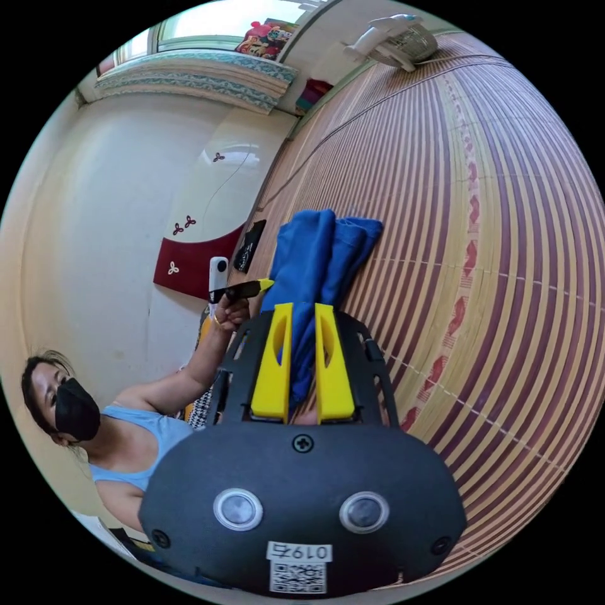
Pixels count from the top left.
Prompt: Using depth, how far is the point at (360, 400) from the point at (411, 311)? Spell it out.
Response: Twelve centimetres

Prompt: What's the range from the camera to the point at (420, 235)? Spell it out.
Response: Fifteen centimetres

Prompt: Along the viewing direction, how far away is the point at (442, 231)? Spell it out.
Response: Thirteen centimetres

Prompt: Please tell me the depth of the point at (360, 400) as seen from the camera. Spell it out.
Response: Six centimetres

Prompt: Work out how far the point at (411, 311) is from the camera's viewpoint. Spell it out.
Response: Fifteen centimetres

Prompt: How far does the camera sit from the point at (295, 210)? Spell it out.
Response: Fifty centimetres

